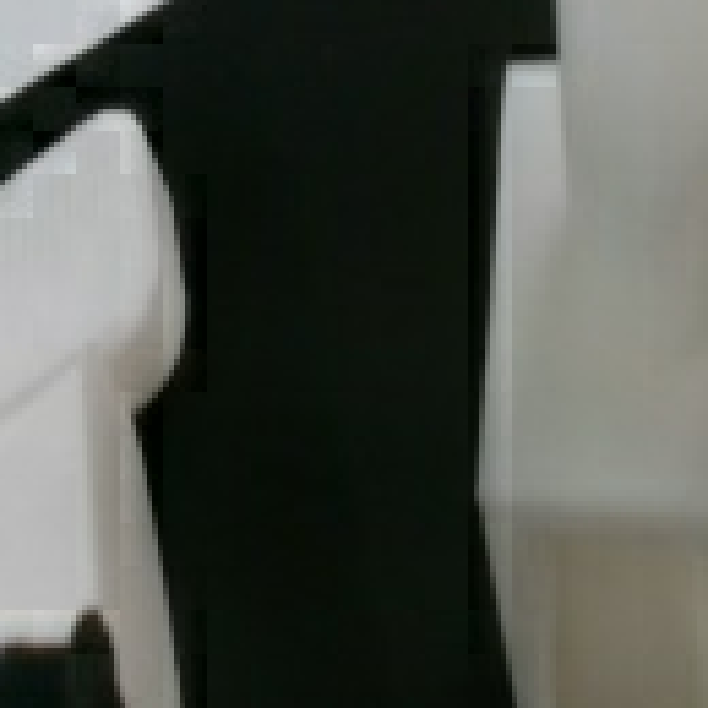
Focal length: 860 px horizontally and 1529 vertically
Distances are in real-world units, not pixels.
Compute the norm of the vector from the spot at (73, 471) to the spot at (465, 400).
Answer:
Approx. 6.7 centimeters
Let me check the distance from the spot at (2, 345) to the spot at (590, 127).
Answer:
Approx. 12.7 centimeters
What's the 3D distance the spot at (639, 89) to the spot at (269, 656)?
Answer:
Approx. 10.6 centimeters
